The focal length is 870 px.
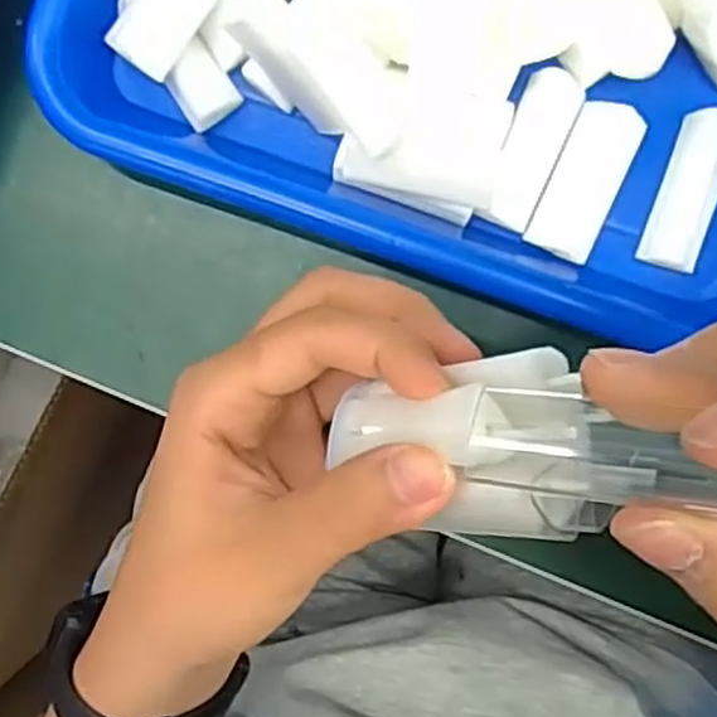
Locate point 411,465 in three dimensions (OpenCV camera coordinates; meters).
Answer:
(0.012, 0.024, 0.193)

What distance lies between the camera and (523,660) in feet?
1.249

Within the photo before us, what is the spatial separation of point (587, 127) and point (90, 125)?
0.155 metres

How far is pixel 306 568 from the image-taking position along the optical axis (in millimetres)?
202

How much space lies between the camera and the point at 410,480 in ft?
0.630

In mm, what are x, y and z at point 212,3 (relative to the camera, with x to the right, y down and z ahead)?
(-45, -106, 273)

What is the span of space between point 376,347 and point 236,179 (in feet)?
0.343

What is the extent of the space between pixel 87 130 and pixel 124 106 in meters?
0.016

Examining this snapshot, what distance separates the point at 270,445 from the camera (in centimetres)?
25.4

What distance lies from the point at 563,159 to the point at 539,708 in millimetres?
228

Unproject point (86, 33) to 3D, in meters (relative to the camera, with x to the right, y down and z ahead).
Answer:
(-0.084, -0.098, 0.274)

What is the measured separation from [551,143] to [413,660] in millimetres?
224

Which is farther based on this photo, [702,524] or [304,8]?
[304,8]

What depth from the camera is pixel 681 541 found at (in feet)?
0.525

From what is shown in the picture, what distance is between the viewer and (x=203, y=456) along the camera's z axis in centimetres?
22.1

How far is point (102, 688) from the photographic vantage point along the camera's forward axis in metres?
0.243

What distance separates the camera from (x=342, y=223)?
28.7cm

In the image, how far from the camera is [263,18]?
0.273 metres

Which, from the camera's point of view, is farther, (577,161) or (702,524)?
(577,161)

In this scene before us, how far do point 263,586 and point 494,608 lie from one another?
0.237 m
